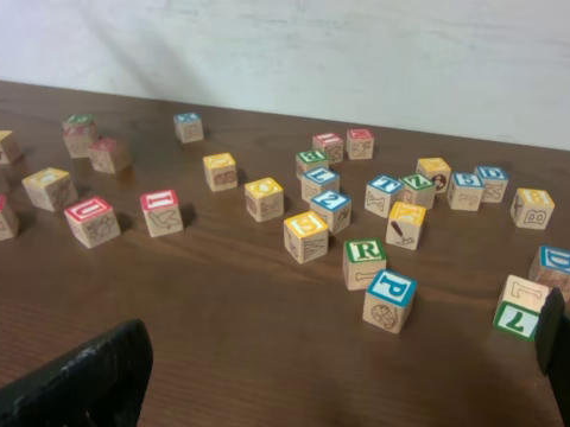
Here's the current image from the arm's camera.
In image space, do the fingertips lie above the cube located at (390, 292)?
No.
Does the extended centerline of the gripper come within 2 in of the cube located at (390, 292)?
No.
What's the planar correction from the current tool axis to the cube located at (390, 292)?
Right by 1.4 in, down by 3.8 in.
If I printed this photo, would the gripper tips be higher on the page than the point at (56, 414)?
Yes.
